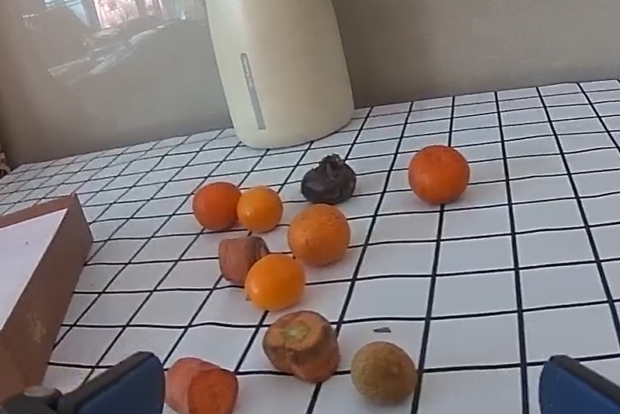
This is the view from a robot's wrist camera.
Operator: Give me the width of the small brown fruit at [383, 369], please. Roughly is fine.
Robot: 29 mm
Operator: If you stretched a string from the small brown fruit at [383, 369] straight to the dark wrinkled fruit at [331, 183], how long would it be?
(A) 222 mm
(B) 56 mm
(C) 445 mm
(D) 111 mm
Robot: A
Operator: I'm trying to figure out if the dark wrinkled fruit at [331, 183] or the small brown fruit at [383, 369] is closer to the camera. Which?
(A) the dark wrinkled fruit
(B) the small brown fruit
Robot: B
